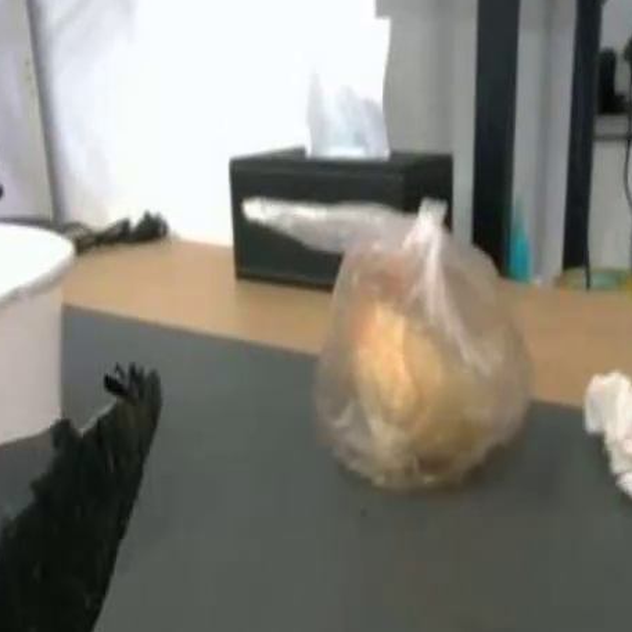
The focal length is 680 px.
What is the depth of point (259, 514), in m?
0.355
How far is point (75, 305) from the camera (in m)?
0.630
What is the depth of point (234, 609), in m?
0.301
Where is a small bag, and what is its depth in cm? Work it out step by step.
Location: (422, 385)
Opposite edges: (322, 351), (499, 288)
Size in pixels = sqrt((499 - 322)^2 + (351 - 288)^2) = 188 px
Physical size ≈ 9.2 cm
Depth = focal length * physical size / size in pixels = 680 * 9.2 / 188 = 33.3 cm
